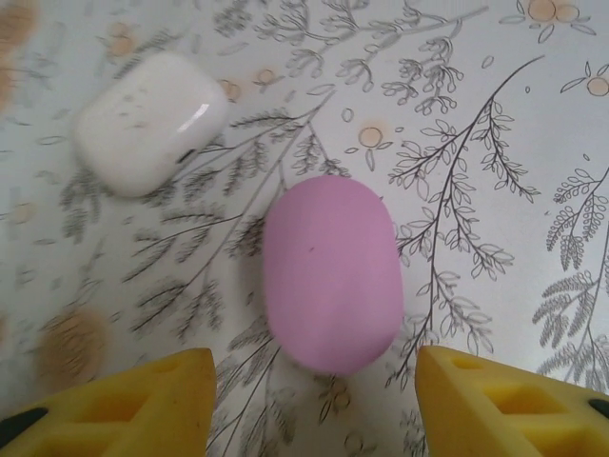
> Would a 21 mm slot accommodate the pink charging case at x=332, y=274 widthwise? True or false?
False
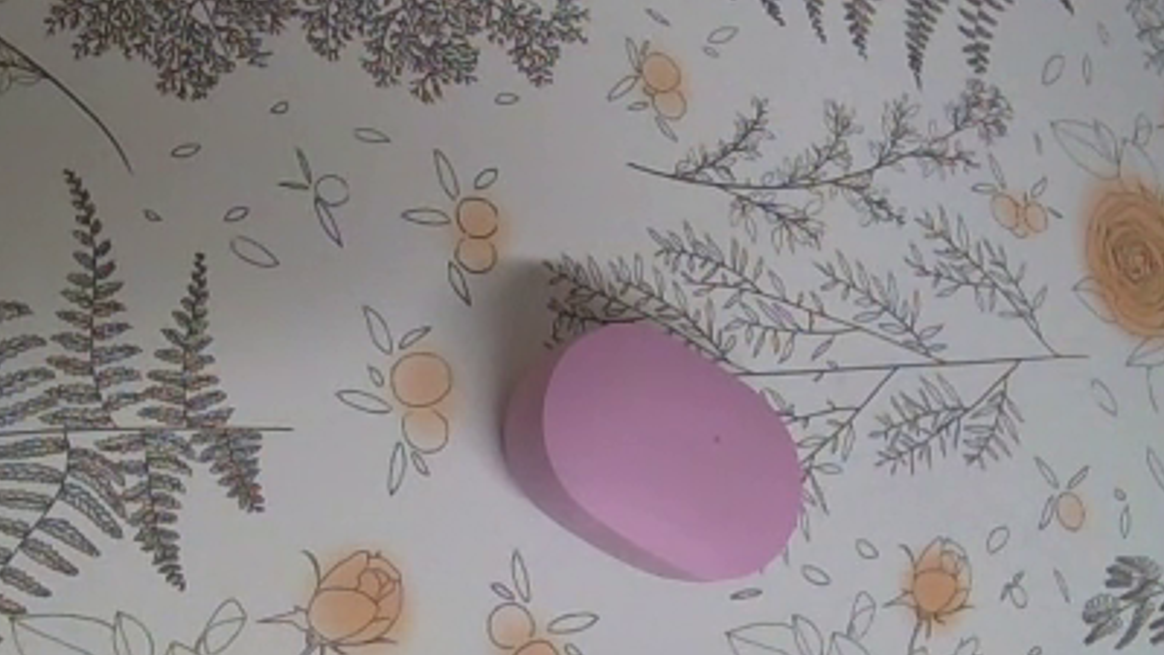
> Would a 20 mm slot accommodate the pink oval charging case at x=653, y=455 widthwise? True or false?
False
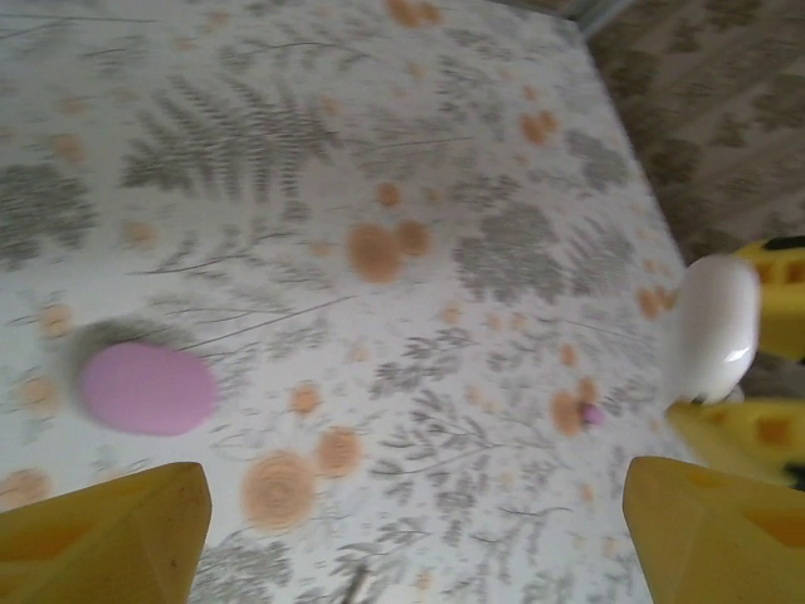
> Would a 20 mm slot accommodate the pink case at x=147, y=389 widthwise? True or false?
False
